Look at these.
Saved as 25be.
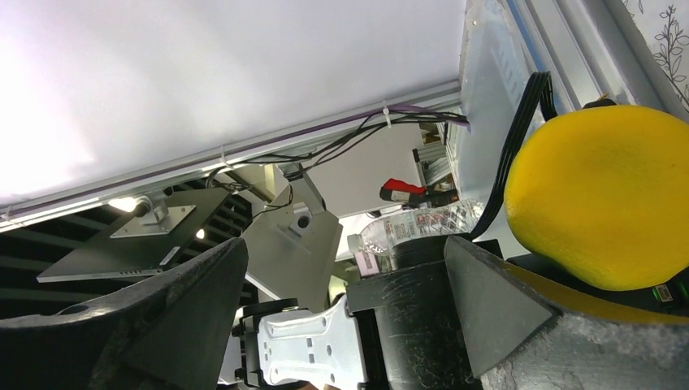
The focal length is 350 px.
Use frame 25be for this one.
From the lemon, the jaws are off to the left as seen in the photo.
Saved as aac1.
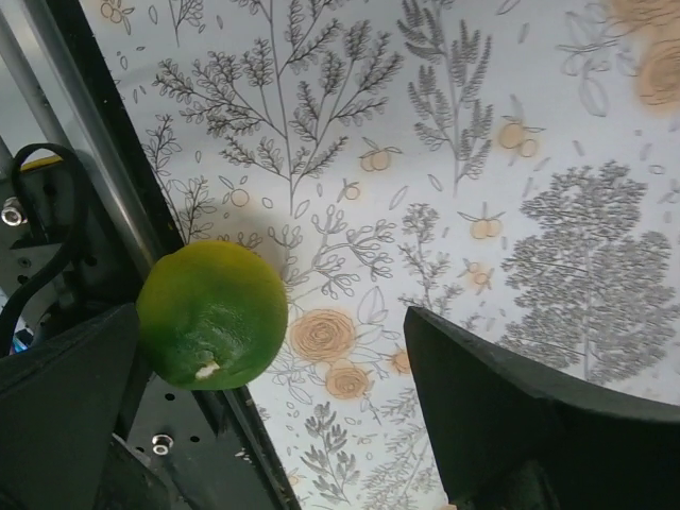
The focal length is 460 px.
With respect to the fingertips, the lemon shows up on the left side of the frame.
